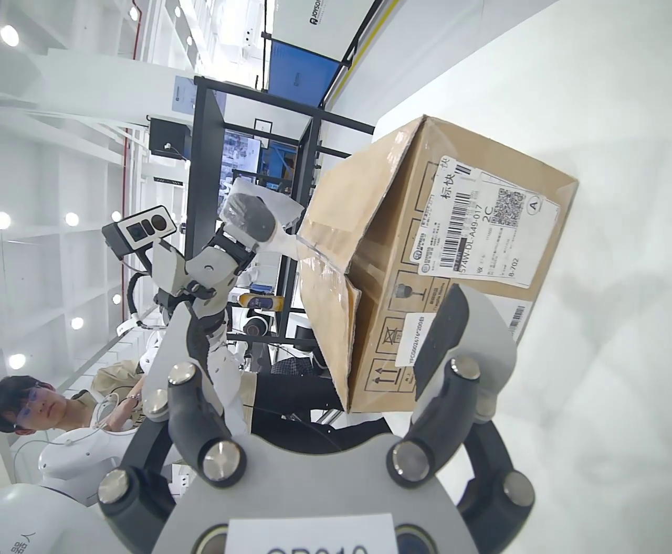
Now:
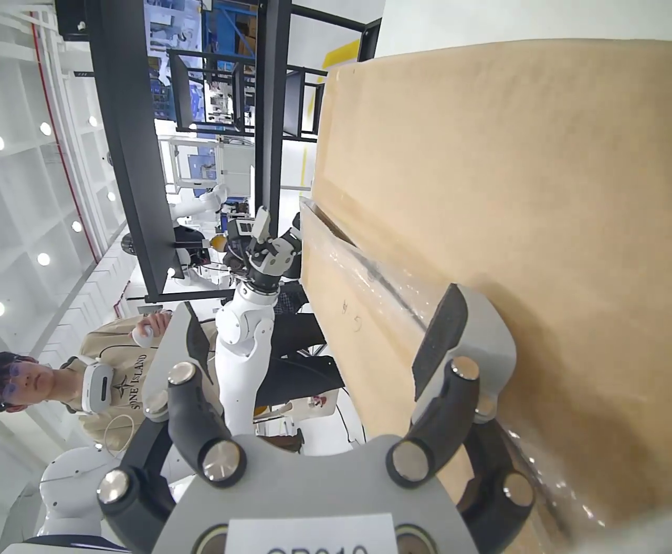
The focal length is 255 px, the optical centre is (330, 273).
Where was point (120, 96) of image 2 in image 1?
[202, 190]
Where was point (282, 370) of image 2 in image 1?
[278, 430]
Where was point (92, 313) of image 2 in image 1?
hidden
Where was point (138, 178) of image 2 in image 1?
[198, 242]
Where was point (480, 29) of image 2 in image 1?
hidden
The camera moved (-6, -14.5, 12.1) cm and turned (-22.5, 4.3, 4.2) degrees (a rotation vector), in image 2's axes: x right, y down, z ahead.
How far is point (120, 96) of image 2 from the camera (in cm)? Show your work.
In image 1: (202, 190)
Lens distortion: too large to triangulate
Depth: about 47.0 cm
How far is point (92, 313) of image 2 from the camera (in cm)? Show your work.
In image 1: hidden, so can't triangulate
Depth: about 356.3 cm
